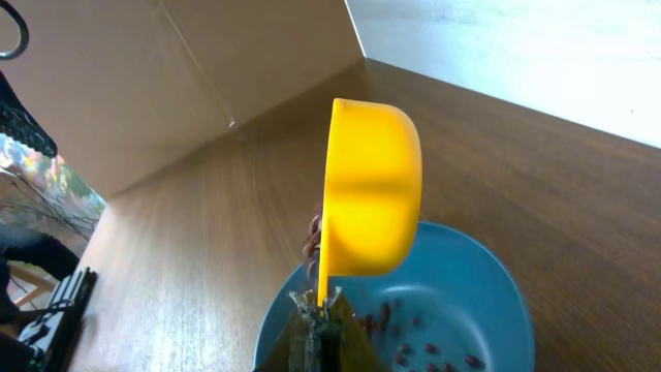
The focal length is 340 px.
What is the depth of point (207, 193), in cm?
67.4
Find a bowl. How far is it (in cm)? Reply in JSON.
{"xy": [450, 293], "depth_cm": 25.1}
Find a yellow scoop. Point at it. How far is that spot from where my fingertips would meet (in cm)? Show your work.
Where the fingertips would meet: at (326, 308), depth: about 9.5 cm
Yellow scoop: at (373, 186), depth: about 9.7 cm
Forward = object depth - fingertip depth = 9.7 - 9.5 = 0.2 cm
Right of the fingertips: about 1.3 cm
Down from the fingertips: about -3.5 cm
Total distance = sqrt(forward^2 + right^2 + down^2) = sqrt(0.2^2 + 1.3^2 + (-3.5)^2) = 3.7 cm
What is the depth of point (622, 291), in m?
0.257
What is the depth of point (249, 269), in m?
0.447
